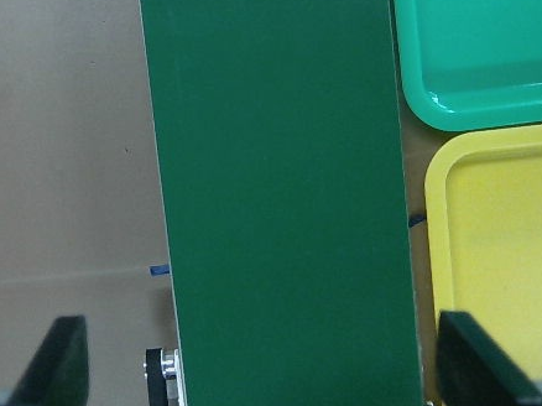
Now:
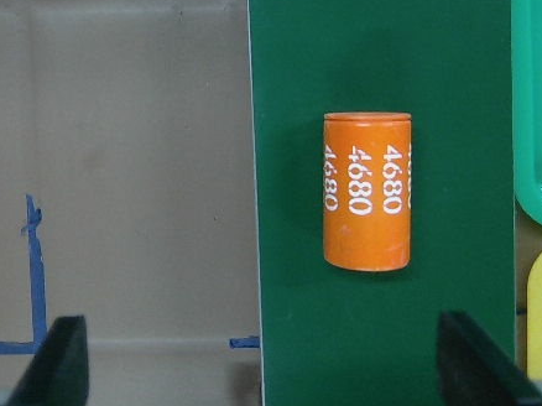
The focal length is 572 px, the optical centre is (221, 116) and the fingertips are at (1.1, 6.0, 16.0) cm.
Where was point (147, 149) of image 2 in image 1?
[55, 86]
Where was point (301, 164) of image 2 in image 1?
[195, 93]
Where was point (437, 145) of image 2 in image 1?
[320, 67]
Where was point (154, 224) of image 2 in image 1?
[67, 160]
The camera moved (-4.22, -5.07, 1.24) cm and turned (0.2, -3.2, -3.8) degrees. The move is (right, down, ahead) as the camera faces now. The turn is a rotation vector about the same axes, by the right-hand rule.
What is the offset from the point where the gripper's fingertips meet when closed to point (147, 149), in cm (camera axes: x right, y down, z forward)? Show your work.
In image 1: (55, 86)
Lens distortion: small
Corrected for the turn = (55, 86) rotated by (-0.2, 3.2, 3.8) degrees = (91, 79)
Shift in y = 79 - 149 = -70 px
Pixels from centre = 79 - 116 = -37 px
Depth = (focal length * move down - pixels from centre * move ahead) / shift = (572 * (-5.07) - (-37) * 1.24) / (-70) = (-2900.04 - (-45.88)) / (-70) = -2854.16 / (-70) = 40.8 cm
Right of the camera = (x - centre x) * depth / focal length = (147 - 221) * 40.8 / 572 = -5.3 cm
Down from the camera = (y - centre y) * depth / focal length = (149 - 116) * 40.8 / 572 = 2.4 cm
From the fingertips = (right, down, depth) - fingertips = (-5.3, 2.4, 40.8) - (1.1, 6.0, 16.0) = (-6.4, -3.6, 24.8) cm
If I closed now, would that point be between the fingertips? no
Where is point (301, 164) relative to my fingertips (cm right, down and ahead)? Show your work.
In image 1: (195, 93)
Lens distortion: small
Corrected for the turn = (195, 93) rotated by (-0.2, 3.2, 3.8) degrees = (228, 94)
Shift in x = 228 - 301 = -73 px
Pixels from centre = 228 - 221 = 7 px
Depth = (focal length * move right - pixels from centre * move ahead) / shift = (572 * (-4.22) - 7 * 1.24) / (-73) = (-2413.84 - 8.68) / (-73) = -2422.52 / (-73) = 33.2 cm
Right of the camera = (x - centre x) * depth / focal length = (301 - 221) * 33.2 / 572 = 4.6 cm
Down from the camera = (y - centre y) * depth / focal length = (164 - 116) * 33.2 / 572 = 2.8 cm
From the fingertips = (right, down, depth) - fingertips = (4.6, 2.8, 33.2) - (1.1, 6.0, 16.0) = (3.5, -3.2, 17.2) cm
If I closed now, would that point be between the fingertips? no
